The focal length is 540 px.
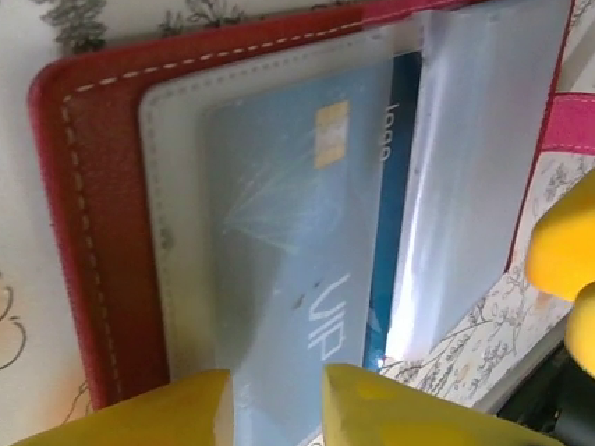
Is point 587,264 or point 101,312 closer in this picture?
point 101,312

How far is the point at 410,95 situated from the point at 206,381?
6.8 cm

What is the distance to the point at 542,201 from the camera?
23.3 cm

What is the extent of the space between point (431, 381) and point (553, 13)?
0.452 ft

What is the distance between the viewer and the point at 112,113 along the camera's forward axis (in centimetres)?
6.5

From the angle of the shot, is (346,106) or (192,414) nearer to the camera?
(192,414)

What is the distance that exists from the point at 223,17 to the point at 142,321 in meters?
0.05

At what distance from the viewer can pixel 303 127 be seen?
0.09 m

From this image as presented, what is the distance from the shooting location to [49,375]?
8.0 cm

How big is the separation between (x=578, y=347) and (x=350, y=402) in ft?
0.16

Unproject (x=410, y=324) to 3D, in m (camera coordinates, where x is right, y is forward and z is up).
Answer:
(0.030, 0.147, -0.027)

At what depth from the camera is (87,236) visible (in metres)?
0.07

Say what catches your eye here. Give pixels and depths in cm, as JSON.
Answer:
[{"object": "card holder", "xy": [96, 222], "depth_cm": 6.9}, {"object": "blue-and-white credit card", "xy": [291, 222], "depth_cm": 9.6}]

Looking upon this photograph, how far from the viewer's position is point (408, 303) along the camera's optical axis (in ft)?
0.47

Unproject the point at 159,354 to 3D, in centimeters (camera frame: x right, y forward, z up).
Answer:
(-2.2, 8.5, -2.1)

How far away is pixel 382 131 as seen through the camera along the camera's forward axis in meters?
0.11

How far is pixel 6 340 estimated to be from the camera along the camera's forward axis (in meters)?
0.07
